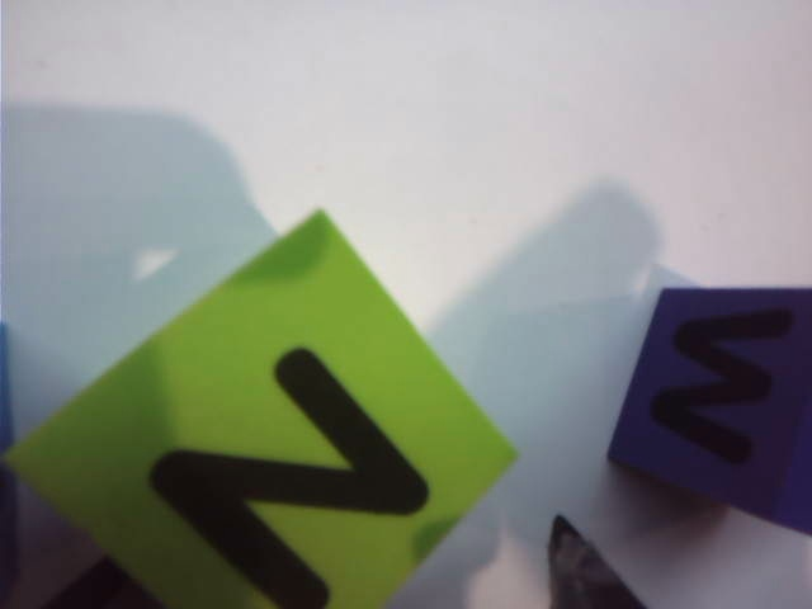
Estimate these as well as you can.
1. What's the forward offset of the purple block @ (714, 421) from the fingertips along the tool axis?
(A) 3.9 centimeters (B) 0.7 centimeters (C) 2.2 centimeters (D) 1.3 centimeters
A
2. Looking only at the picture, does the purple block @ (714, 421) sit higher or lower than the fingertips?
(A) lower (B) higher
B
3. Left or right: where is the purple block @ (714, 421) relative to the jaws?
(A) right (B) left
A
